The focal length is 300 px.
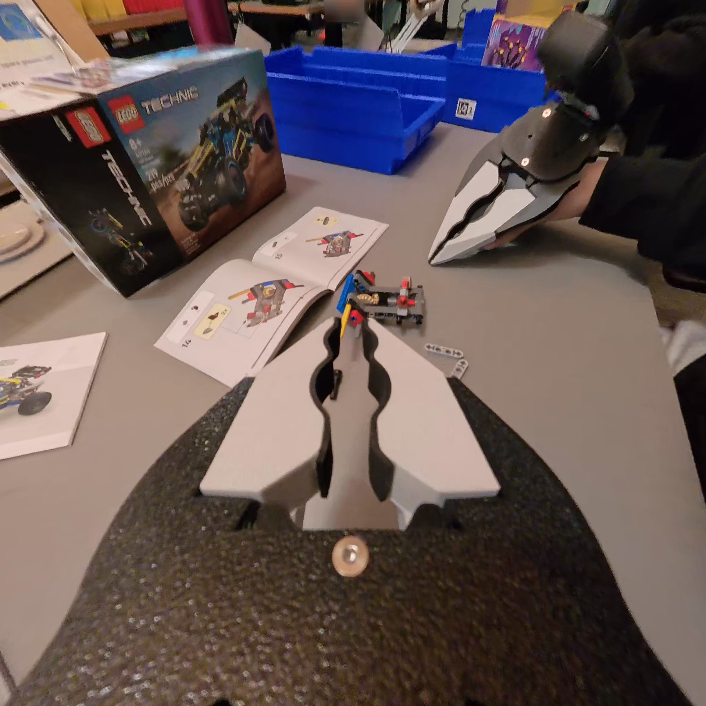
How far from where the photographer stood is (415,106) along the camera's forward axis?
1.697 feet

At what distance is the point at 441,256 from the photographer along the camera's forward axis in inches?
11.95

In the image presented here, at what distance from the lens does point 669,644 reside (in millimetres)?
140

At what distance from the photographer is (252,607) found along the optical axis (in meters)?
0.044

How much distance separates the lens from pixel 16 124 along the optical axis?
0.183 meters

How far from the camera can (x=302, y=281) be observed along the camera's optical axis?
0.923ft

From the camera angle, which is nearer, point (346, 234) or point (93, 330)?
point (93, 330)

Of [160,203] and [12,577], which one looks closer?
[12,577]

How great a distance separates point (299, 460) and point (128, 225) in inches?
11.59

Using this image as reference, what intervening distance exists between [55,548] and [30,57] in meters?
0.390

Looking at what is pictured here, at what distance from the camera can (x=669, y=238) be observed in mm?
264

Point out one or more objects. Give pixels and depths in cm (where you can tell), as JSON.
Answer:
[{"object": "grey worktop", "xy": [535, 420], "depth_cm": 20.9}, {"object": "small black pin", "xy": [336, 384]}]

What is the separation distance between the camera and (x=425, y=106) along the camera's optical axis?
0.510 meters

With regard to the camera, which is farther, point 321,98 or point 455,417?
point 321,98

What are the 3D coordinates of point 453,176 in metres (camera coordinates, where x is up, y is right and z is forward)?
(0.263, 0.149, 0.442)

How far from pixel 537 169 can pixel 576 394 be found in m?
0.193

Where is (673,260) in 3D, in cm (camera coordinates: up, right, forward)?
(8.4, 29.4, 27.1)

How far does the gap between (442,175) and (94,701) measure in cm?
53.8
